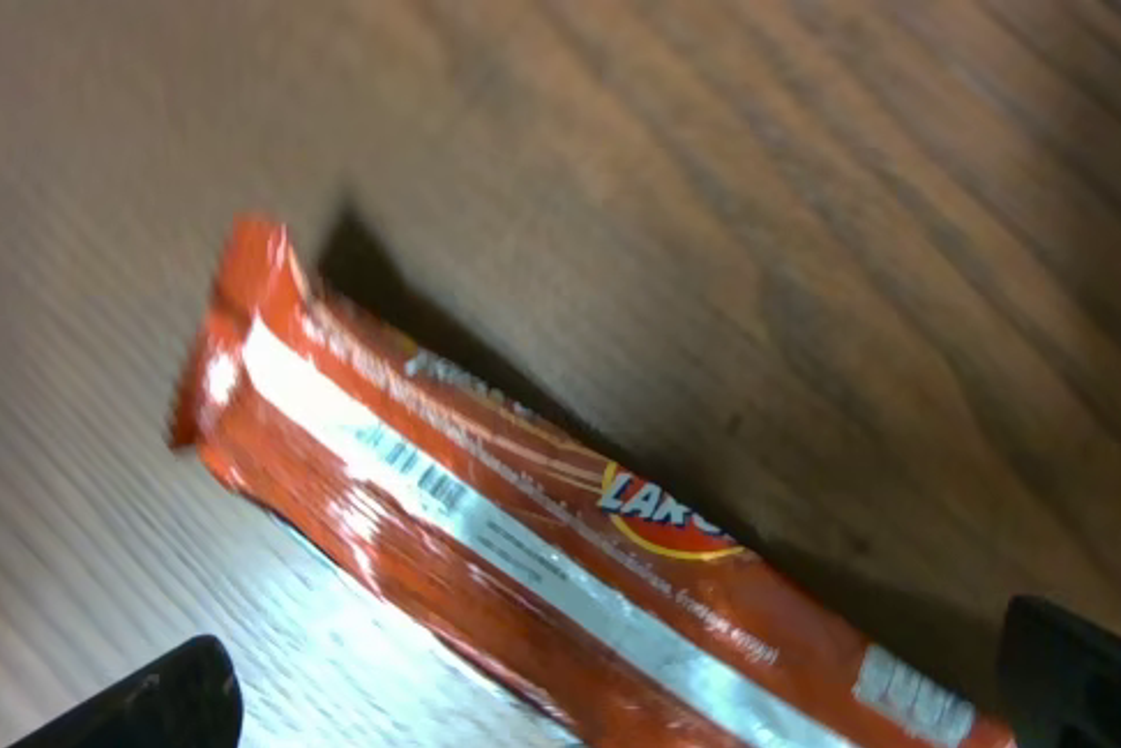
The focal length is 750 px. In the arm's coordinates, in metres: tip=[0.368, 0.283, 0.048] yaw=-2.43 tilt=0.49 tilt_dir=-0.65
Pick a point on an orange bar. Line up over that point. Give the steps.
Orange bar: pixel (554, 580)
Going straight down, the gripper lands at: (619, 616)
Gap right in the image ≈ -0.012 m
Gap up in the image ≈ 0.006 m
Image right, in the arm's axes = (cos(yaw), sin(yaw)) = (cos(-2.43), sin(-2.43)) = (-0.757, -0.653)
Image up, in the arm's axes = (-sin(yaw), cos(yaw)) = (0.653, -0.757)
Move = gap right × image right + gap up × image up = -0.012 × (-0.757, -0.653) + 0.006 × (0.653, -0.757) = (0.013, 0.003) m
New position = tip + move = (0.368, 0.283) + (0.013, 0.003) = (0.381, 0.286) m
Distance to move = √(0.013² + 0.003²) = 0.013 m
Lined up to begin with (within 0.02 m)? 0.013 < 0.02, so yes
